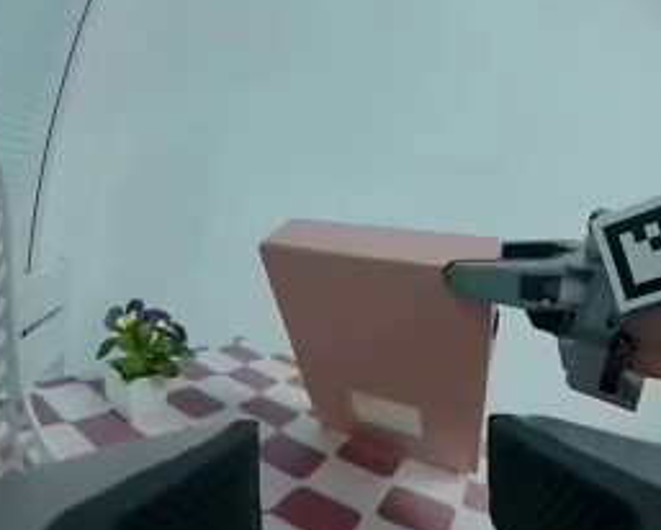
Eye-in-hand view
Out of the folder at <374, 338> and the surface at <554, 222>, closest to the camera is the folder at <374, 338>.
As for the surface at <551, 454> and the surface at <613, 104>, the farther away is the surface at <613, 104>.
The Euclidean distance from the surface at <345, 415> to the folder at <374, 338> measures 17.8 centimetres.
Looking at the surface at <345, 415> and the surface at <641, 93>, the one further back is the surface at <641, 93>.
distance from the surface at <554, 222> to the surface at <641, 93> is roughly 69.9 centimetres
The surface at <47, 343> sits 78.8 centimetres from the camera.
